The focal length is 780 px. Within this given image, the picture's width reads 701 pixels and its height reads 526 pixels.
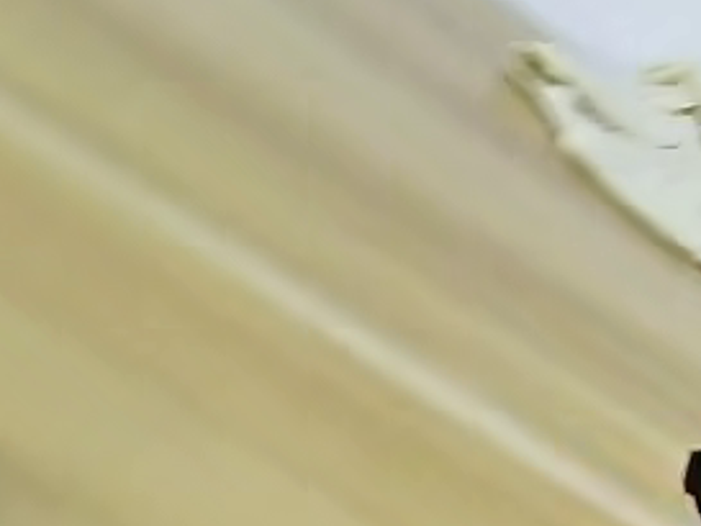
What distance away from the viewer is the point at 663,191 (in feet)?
1.59

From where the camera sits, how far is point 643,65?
1.807ft

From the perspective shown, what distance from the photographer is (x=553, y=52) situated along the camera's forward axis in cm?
51.0

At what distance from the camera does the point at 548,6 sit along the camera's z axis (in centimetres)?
54.3

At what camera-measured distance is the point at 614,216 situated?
0.44 m

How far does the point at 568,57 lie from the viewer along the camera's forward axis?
1.711ft

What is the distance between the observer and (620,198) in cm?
46.0

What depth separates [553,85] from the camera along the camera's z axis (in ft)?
1.64
